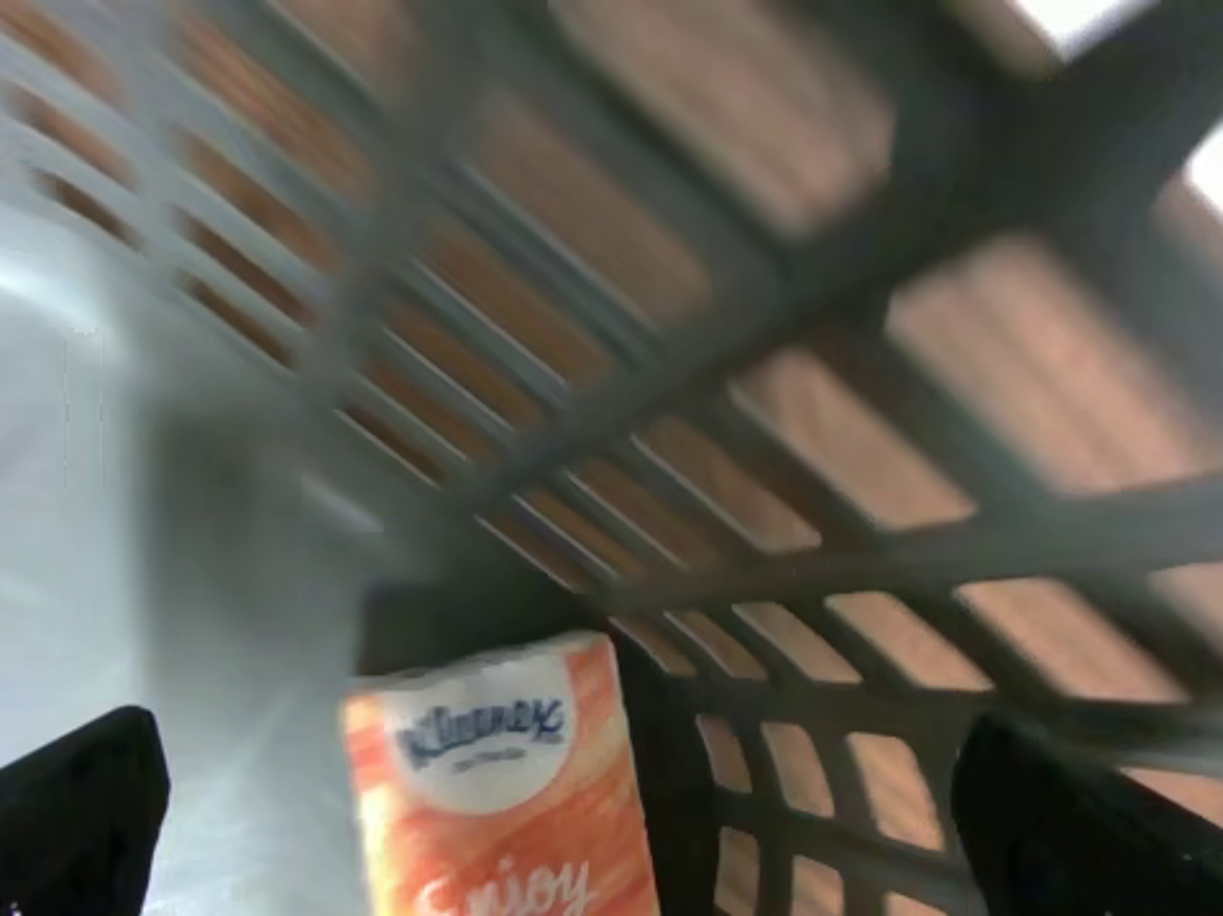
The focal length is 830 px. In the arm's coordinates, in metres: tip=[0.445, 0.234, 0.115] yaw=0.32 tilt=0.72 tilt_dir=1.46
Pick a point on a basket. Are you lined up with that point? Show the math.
Basket: at (106, 397)
Spot straight below the gripper: (426, 700)
Gap right in the picture ≈ -0.063 m
Gap up in the picture ≈ 0.059 m
Picture right, in the arm's axes = (cos(yaw), sin(yaw)) = (cos(0.32), sin(0.32)) = (0.949, 0.315)
Picture up, in the arm's axes = (-sin(yaw), cos(yaw)) = (-0.315, 0.949)
Move = gap right × picture right + gap up × picture up = -0.063 × (0.949, 0.315) + 0.059 × (-0.315, 0.949) = (-0.078, 0.036) m
Target = tip + move = (0.445, 0.234) + (-0.078, 0.036) = (0.367, 0.270) m
Distance to move = √((-0.078)² + 0.036²) = 0.086 m
Lined up (within 0.02 m)? 0.086 ≥ 0.02, so no
